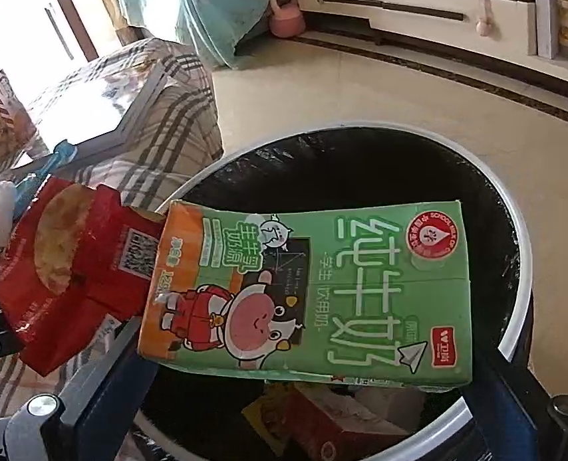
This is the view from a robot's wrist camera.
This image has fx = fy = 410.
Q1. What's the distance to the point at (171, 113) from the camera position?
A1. It's roughly 39.8 centimetres from the lens.

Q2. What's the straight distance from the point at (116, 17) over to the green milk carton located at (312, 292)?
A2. 266.4 centimetres

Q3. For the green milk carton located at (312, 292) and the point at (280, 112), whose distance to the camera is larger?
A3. The point at (280, 112), I'd say.

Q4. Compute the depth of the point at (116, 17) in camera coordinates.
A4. Maybe 215.0 centimetres.

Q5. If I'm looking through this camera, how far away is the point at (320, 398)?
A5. 23.1 centimetres or so.

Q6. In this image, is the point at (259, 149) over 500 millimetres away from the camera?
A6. Nope.

